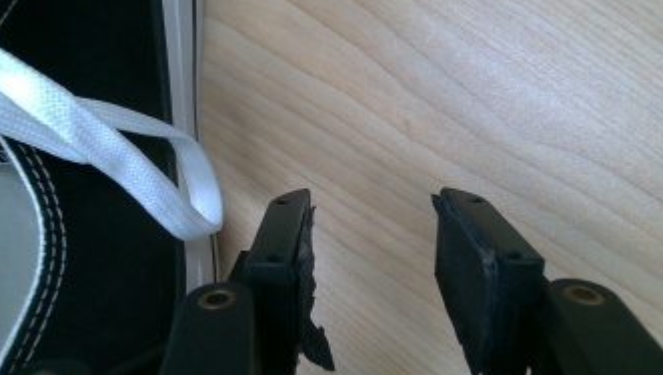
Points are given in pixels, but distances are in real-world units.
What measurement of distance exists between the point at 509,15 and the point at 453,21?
0.019m

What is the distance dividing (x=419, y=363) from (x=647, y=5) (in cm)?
14.6

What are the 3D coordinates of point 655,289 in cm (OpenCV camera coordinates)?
(10.9, 3.4, 14.3)

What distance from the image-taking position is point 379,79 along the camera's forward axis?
6.14 inches

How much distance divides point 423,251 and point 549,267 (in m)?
0.043

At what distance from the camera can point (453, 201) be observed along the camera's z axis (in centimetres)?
9.2

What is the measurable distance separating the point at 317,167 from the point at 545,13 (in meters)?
0.096

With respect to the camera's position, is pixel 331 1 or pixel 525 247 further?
pixel 331 1

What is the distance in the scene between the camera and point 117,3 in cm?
12.5

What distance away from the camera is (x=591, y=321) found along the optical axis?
0.060 meters

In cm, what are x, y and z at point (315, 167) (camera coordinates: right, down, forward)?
(-0.6, -0.7, 15.8)

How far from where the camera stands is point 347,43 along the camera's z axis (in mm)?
158

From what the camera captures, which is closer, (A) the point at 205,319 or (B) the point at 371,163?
(A) the point at 205,319

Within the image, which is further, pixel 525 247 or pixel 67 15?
pixel 67 15

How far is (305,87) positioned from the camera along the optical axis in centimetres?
15.9

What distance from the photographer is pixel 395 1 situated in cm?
15.6

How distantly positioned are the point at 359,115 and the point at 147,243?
3.23 inches

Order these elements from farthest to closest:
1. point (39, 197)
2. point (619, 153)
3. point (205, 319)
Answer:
point (619, 153) → point (39, 197) → point (205, 319)

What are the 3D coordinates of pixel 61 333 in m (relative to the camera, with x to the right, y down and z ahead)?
(-0.061, 0.033, 0.098)

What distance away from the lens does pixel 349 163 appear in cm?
15.6

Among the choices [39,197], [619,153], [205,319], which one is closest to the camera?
[205,319]

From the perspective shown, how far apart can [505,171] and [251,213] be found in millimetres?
92

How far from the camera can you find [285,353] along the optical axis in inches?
3.04
